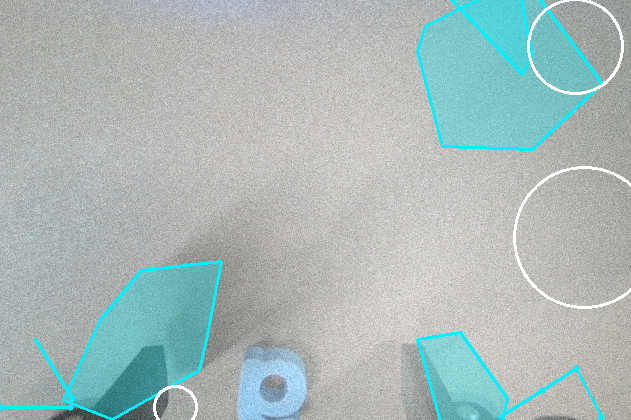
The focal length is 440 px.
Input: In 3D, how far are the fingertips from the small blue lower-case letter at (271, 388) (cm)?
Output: 1.3 centimetres
